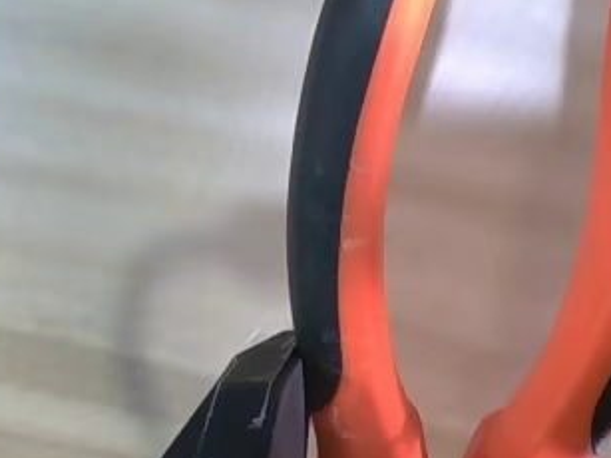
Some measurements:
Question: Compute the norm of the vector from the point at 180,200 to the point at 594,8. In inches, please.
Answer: Roughly 3.4 in in a straight line.

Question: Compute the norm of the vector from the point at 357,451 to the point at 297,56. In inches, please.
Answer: Roughly 3.1 in in a straight line.

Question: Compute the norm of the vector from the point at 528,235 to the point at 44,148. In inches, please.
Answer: Roughly 3.8 in in a straight line.

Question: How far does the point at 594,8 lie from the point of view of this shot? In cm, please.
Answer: It's about 14.6 cm away.

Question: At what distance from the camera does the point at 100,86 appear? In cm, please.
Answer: Roughly 16.3 cm.

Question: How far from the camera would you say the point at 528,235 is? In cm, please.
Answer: It's 14.9 cm away.

